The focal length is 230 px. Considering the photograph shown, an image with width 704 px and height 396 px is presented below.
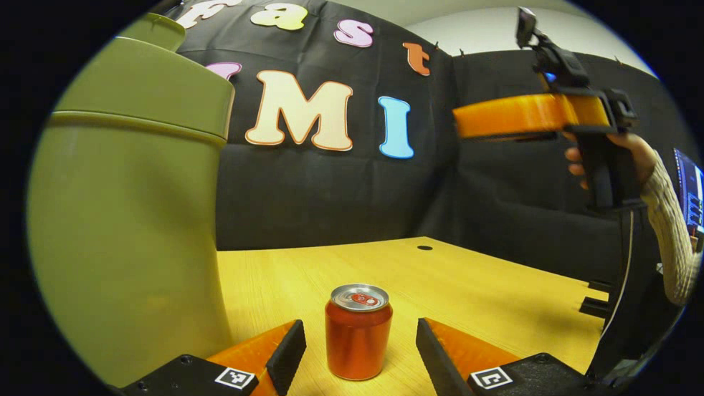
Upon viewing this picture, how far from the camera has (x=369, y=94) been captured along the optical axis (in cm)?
80.6

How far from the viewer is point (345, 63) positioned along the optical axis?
748 mm

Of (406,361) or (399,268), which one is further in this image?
(399,268)

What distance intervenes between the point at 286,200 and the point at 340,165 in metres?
0.224

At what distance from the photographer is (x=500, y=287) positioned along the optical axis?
425 mm

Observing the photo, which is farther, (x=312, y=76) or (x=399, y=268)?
(x=312, y=76)

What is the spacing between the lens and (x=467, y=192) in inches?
36.89

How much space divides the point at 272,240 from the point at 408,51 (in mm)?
1150

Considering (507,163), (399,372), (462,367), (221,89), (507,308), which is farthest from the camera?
(507,163)

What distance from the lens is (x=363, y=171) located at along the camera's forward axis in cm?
80.8

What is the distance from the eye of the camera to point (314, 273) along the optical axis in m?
0.498

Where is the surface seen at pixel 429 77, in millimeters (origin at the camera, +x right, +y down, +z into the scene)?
(374, -706, 970)

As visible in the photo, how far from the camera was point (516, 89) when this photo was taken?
79.1 cm

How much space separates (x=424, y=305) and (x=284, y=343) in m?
0.346

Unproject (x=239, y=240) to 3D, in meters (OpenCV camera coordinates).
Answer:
(-0.340, 0.137, 0.618)

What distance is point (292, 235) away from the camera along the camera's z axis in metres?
0.700

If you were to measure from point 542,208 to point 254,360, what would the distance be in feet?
3.293

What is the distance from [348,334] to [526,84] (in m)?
1.301

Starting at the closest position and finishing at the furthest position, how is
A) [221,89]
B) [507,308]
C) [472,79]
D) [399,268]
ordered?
[221,89] → [507,308] → [399,268] → [472,79]

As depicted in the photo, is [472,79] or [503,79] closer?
[503,79]

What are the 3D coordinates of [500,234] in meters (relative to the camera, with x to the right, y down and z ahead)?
(0.622, 0.158, 0.804)

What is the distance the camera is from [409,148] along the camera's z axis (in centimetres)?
91.0

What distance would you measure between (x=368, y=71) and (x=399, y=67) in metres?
0.198
